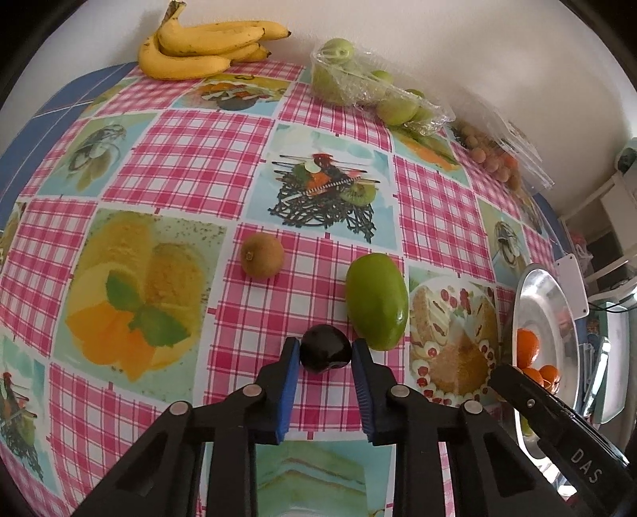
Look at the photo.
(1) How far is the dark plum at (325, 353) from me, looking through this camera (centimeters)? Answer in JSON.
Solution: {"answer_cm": 11.6}
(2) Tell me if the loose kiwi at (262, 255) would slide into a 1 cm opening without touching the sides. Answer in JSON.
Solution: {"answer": false}
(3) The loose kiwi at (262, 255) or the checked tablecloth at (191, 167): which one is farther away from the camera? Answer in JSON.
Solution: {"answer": "checked tablecloth"}
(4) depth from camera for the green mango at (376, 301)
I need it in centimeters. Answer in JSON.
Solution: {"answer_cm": 12.4}
